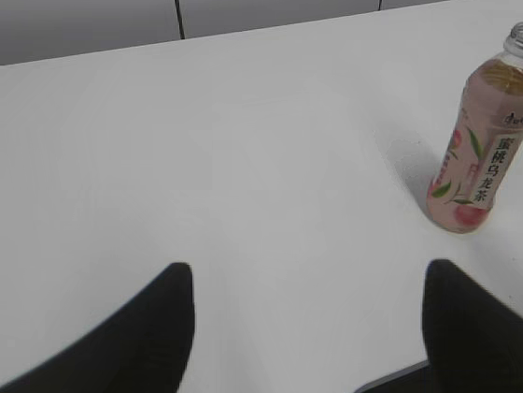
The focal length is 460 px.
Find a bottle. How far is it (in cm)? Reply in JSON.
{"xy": [502, 100], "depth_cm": 35.8}
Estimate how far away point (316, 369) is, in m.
0.360
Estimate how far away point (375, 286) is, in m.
0.413
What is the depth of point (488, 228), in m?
0.466
